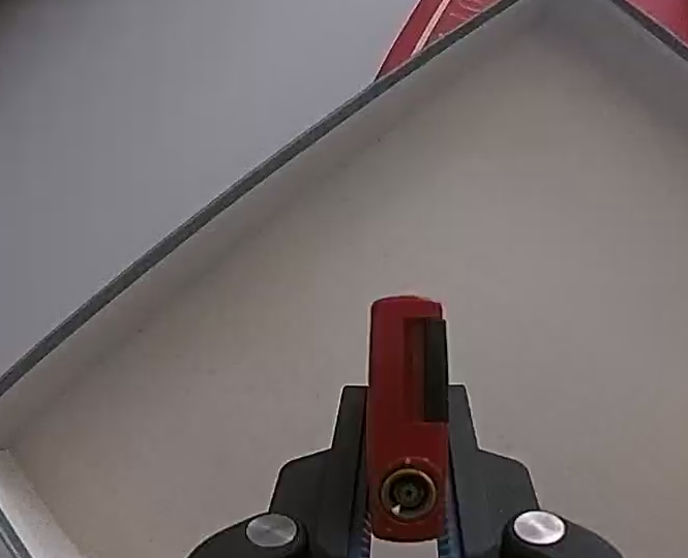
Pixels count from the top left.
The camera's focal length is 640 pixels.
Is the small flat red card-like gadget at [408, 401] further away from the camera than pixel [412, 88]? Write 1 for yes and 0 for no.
0

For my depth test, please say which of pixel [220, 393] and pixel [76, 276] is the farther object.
pixel [76, 276]

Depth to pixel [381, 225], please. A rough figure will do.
~22 centimeters

